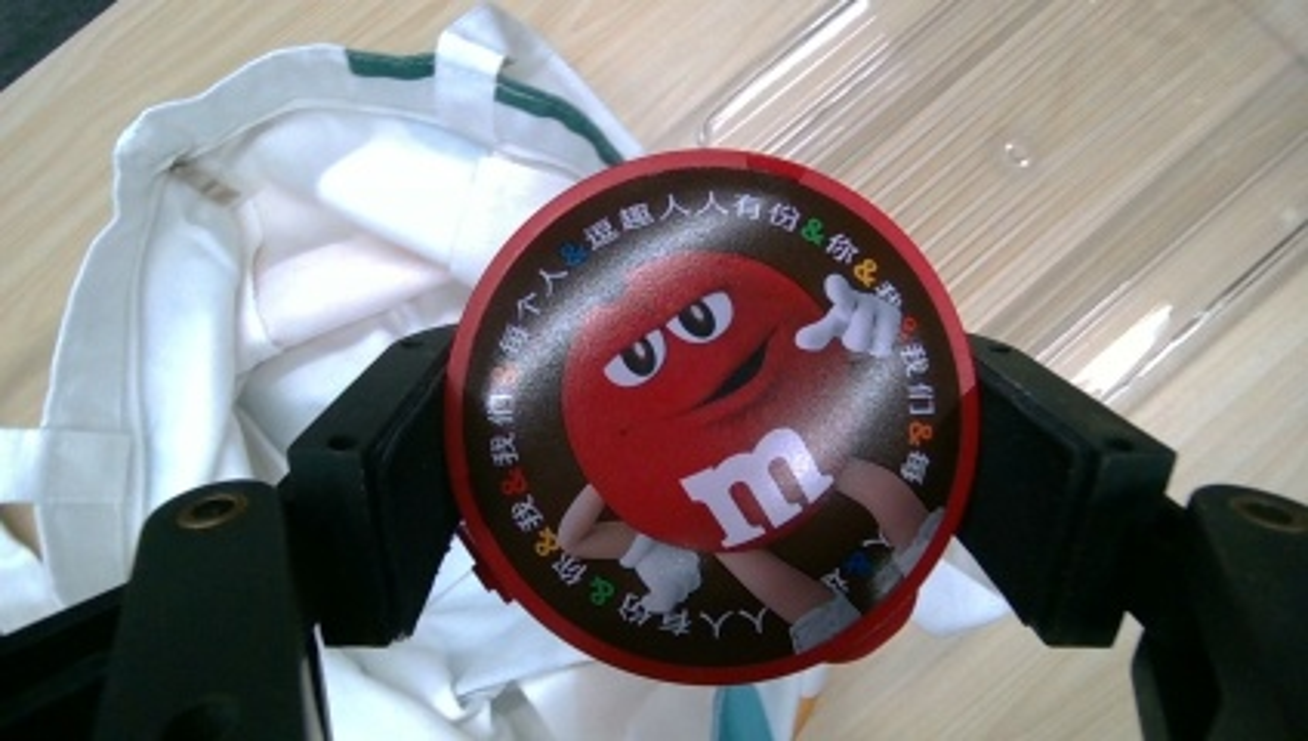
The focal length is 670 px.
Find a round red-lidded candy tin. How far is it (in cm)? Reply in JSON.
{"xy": [711, 387], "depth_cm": 8.4}
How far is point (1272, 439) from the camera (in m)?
0.284
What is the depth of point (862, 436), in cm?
8.4
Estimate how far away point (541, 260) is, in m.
0.084
